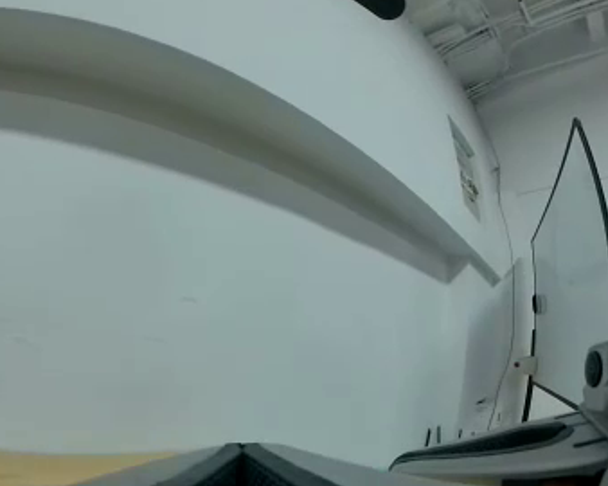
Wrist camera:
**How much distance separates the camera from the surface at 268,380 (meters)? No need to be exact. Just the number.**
0.59

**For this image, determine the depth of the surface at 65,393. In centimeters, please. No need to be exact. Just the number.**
30

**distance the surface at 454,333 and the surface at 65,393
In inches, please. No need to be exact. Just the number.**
63

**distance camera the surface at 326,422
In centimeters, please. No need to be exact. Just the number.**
69

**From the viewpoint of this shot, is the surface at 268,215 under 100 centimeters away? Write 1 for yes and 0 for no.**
1

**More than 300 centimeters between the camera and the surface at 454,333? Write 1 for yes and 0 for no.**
0

